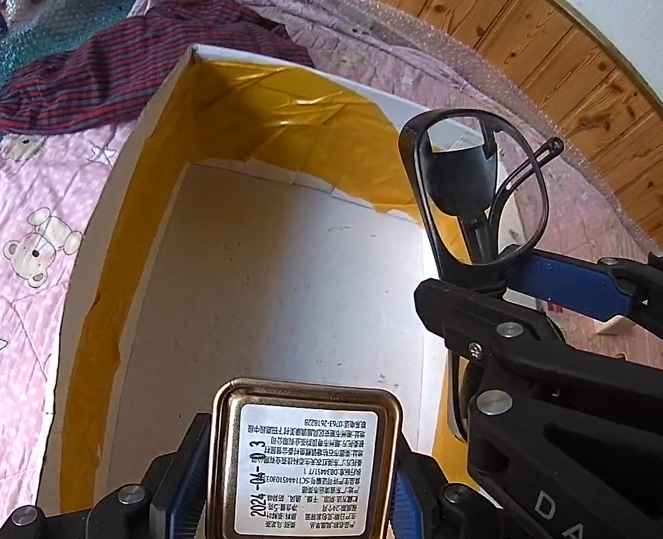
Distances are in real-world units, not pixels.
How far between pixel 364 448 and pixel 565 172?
2.096 feet

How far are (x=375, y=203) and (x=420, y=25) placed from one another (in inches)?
12.95

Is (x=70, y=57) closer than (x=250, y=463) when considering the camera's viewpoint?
No

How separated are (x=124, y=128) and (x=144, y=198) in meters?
0.149

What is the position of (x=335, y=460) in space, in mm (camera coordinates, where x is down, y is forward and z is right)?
(45, 82, 2)

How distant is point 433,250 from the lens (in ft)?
0.424

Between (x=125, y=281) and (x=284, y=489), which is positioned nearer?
(x=284, y=489)

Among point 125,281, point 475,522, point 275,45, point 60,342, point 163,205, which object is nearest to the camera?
point 475,522

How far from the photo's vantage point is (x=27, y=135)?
258 millimetres

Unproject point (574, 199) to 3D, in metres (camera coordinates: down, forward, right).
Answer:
(-0.129, 0.520, 0.403)

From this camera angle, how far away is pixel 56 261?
228mm

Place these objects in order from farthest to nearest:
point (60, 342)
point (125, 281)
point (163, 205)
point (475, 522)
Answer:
1. point (163, 205)
2. point (125, 281)
3. point (60, 342)
4. point (475, 522)

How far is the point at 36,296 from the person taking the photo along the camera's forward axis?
212 millimetres

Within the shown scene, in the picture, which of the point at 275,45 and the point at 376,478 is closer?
the point at 376,478

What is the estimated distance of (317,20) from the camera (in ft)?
1.543

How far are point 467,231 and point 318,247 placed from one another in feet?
0.563

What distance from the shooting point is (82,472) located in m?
0.140

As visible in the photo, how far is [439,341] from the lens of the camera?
299 mm

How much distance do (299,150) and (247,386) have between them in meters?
0.233

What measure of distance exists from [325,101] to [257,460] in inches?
8.84

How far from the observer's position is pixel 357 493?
0.264ft

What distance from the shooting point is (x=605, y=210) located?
558 mm

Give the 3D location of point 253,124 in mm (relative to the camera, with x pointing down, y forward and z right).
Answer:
(-108, 258, -54)
